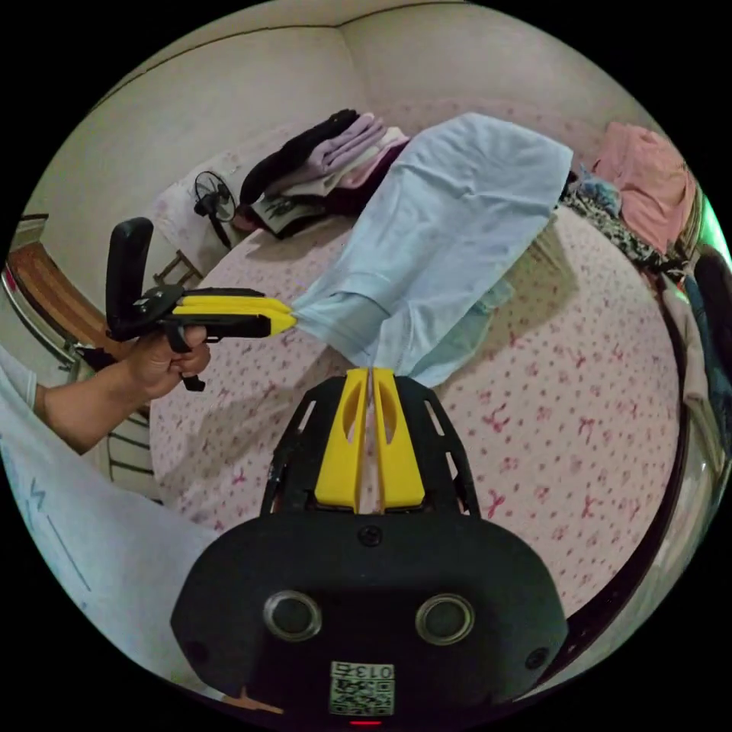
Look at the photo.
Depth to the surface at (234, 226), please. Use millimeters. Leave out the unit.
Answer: 1392
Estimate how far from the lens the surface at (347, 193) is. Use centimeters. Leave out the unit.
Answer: 43
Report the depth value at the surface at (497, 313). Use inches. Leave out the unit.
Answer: 10
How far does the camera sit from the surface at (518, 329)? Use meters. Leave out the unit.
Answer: 0.25
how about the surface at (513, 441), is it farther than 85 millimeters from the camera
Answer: yes
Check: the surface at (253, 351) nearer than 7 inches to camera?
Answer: no
